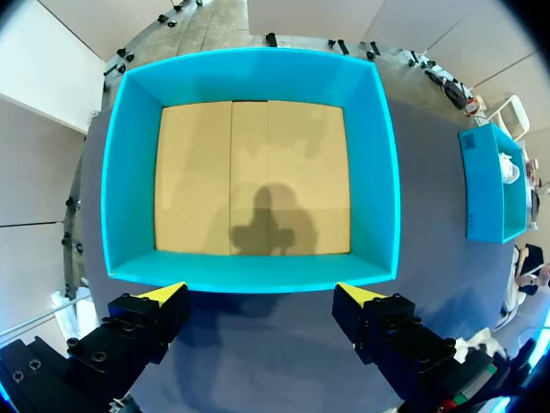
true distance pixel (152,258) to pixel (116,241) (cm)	7
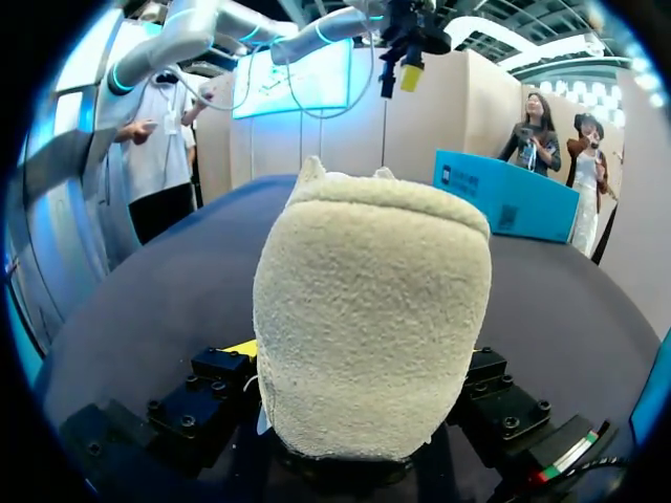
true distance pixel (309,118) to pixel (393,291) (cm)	193
